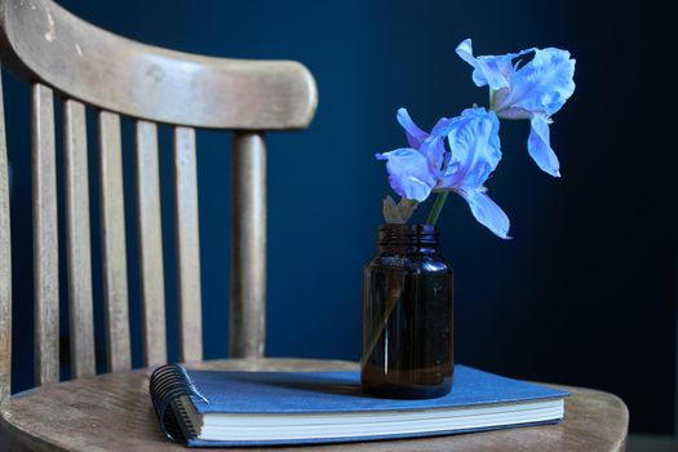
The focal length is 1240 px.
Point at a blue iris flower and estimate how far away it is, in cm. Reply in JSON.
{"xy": [527, 92], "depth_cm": 76.7}
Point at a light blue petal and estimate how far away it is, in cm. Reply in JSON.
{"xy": [472, 149], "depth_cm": 75.7}
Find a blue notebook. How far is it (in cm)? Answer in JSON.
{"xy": [332, 407], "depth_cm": 73.0}
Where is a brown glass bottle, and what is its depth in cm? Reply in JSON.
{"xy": [407, 315], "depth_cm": 77.4}
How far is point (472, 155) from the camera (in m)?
0.758
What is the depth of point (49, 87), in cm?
100.4
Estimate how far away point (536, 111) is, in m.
0.772
